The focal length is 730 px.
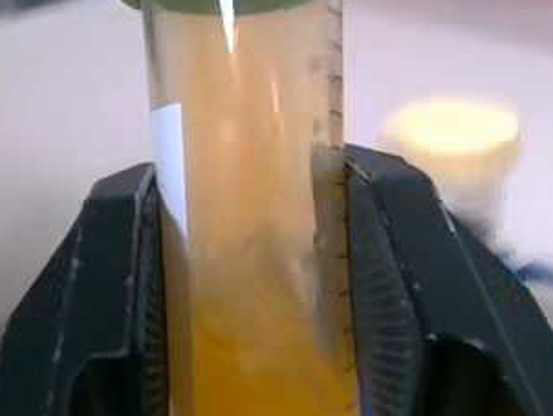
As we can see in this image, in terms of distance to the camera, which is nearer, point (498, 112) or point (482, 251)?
point (482, 251)

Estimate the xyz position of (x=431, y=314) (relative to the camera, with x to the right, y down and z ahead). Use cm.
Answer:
(1.4, 1.0, 6.9)

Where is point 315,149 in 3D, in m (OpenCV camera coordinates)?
(0.005, -0.007, 0.091)

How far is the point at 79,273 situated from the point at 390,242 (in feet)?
0.106

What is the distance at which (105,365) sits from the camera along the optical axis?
65mm

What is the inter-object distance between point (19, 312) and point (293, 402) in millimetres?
39

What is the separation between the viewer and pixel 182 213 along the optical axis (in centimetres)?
9.0

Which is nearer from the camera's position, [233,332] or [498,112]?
[233,332]

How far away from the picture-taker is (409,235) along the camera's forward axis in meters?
0.079

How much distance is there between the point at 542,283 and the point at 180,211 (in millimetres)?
201

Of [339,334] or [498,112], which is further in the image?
[498,112]

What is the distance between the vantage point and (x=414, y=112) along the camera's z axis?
0.210 m

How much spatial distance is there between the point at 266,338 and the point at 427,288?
27mm

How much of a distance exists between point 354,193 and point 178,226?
2.3 cm

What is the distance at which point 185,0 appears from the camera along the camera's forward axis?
8.6 centimetres

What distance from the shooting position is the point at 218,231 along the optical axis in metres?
0.089

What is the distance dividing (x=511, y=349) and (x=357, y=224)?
2.8 cm

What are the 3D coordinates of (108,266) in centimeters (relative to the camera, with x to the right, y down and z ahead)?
(-1.7, 0.6, 7.5)

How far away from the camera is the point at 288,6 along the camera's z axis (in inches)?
3.41

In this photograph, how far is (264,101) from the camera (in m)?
0.087

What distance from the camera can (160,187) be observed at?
9.3 centimetres
